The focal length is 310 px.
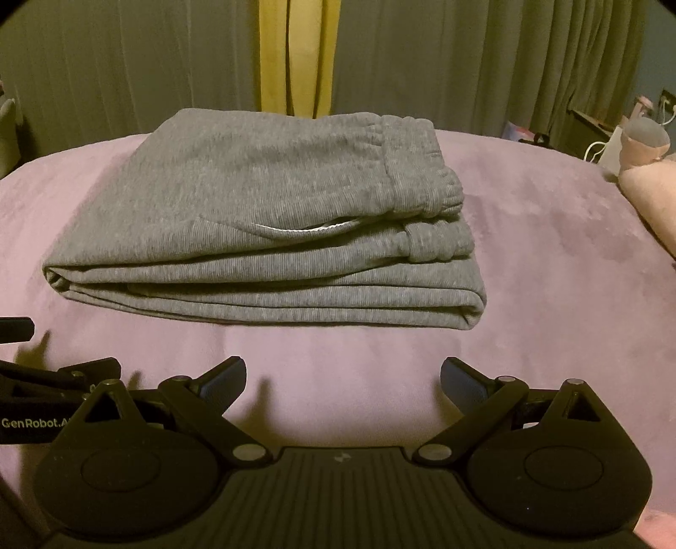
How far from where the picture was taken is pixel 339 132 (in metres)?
0.237

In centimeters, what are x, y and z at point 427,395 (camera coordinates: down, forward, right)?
(6.6, 17.3, 5.0)

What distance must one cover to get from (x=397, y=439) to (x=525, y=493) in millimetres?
126

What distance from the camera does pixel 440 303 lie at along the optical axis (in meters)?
0.192

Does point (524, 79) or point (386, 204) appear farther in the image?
point (524, 79)

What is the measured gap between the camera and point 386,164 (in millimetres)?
209

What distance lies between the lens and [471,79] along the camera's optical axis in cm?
85.4

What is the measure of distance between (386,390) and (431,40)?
42.22 inches

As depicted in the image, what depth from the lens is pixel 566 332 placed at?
7.81 inches

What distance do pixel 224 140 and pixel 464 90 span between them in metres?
1.005

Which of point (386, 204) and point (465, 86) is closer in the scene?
point (386, 204)

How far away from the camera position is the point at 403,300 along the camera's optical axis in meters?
0.192

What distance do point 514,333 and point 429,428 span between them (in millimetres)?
96

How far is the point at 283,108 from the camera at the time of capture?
90.0 centimetres

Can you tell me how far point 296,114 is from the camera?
920 mm

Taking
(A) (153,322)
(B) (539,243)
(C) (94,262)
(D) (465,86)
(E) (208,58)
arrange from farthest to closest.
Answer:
1. (D) (465,86)
2. (E) (208,58)
3. (B) (539,243)
4. (A) (153,322)
5. (C) (94,262)

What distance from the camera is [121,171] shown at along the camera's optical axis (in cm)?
23.3

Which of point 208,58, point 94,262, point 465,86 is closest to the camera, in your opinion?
point 94,262

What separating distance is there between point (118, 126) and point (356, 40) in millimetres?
902

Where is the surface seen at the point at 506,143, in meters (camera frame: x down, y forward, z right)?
(-0.232, 0.423, 0.266)

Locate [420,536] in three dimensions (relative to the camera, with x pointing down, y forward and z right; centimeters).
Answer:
(3.9, 3.5, 1.2)

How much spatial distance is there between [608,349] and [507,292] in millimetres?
110

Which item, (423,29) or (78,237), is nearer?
(78,237)
